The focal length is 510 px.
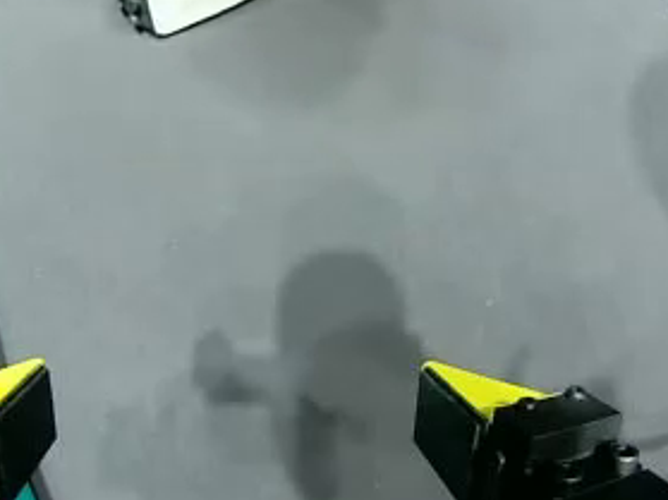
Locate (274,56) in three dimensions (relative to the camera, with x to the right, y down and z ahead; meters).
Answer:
(-0.037, -0.126, 0.312)

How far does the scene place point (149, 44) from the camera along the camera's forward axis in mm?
305

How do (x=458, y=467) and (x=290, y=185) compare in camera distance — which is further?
(x=290, y=185)

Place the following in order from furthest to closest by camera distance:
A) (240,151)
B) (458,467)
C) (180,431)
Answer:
1. (240,151)
2. (180,431)
3. (458,467)

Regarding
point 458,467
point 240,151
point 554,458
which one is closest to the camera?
point 554,458

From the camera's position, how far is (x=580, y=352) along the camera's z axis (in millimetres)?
303

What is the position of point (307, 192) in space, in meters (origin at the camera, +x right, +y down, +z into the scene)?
(-0.016, -0.034, 0.301)

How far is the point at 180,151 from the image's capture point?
11.69 inches

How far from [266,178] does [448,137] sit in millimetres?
119

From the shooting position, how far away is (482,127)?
0.318m

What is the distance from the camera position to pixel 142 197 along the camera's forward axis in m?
0.291

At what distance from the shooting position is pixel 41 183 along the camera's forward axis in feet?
0.936

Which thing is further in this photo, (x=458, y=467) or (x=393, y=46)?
(x=393, y=46)

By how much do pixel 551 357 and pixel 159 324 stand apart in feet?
0.799

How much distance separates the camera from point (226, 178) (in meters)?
0.298

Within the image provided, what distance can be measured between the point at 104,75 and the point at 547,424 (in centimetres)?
32.6

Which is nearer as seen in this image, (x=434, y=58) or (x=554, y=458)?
(x=554, y=458)

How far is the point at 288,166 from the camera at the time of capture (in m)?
0.302

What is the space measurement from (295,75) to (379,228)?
0.366 ft

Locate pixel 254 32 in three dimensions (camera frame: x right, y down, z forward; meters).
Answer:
(-0.050, -0.145, 0.313)

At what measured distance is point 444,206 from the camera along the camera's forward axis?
1.009 ft

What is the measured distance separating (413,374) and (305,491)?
3.68 inches

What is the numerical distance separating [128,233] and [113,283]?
1.26 inches
